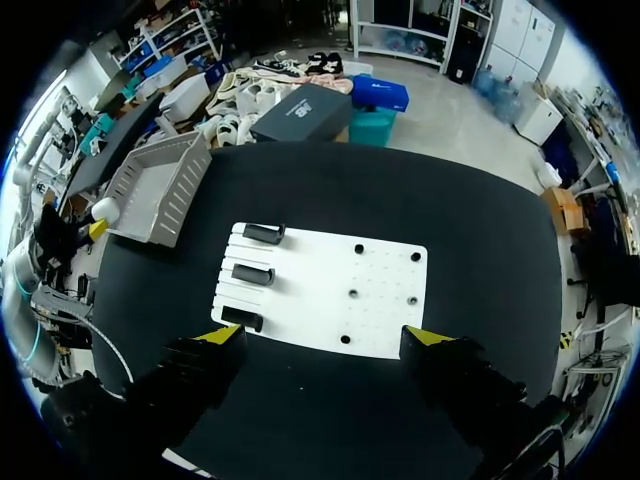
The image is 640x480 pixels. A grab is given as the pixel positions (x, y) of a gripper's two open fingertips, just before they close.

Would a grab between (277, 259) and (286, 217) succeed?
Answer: Yes

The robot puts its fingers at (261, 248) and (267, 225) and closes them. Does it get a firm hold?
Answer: Yes

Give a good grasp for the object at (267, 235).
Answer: [[264, 250], [272, 224]]

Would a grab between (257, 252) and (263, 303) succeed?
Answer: Yes

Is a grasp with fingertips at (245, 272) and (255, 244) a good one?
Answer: No

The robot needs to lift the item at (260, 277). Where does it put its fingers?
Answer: [[255, 292], [261, 262]]

